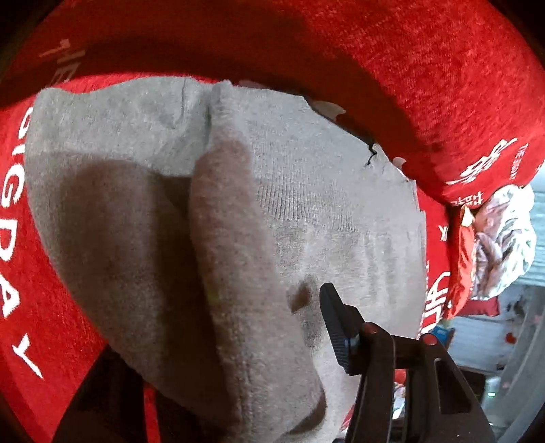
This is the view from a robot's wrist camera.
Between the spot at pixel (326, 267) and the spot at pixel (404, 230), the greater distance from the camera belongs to the spot at pixel (404, 230).
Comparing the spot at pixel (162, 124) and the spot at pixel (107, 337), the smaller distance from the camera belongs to the spot at pixel (107, 337).
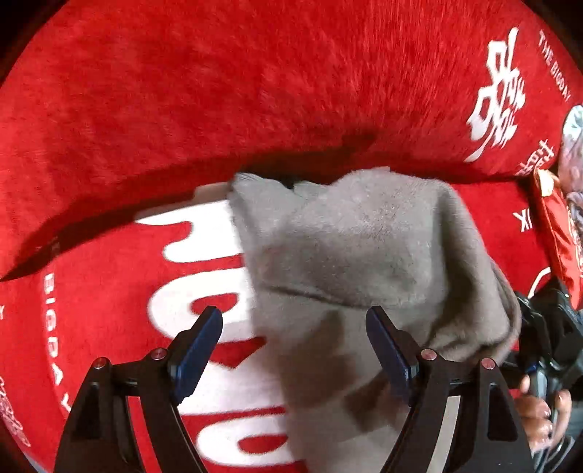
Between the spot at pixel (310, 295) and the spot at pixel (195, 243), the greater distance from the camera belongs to the spot at pixel (195, 243).
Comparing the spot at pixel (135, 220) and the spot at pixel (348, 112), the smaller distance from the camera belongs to the spot at pixel (348, 112).
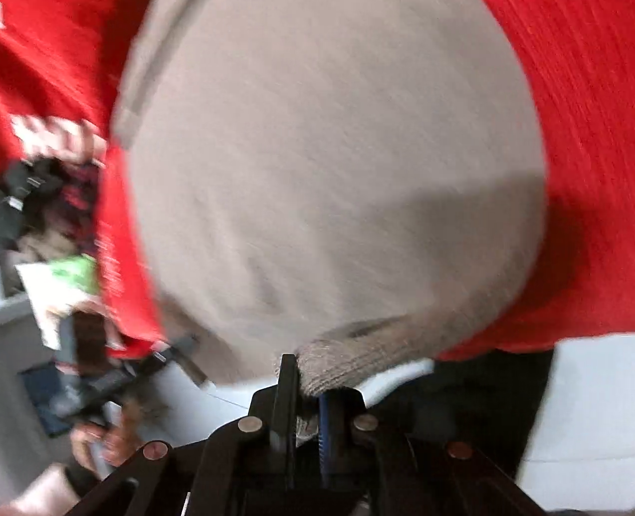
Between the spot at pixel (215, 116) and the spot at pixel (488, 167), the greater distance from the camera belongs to the spot at pixel (215, 116).
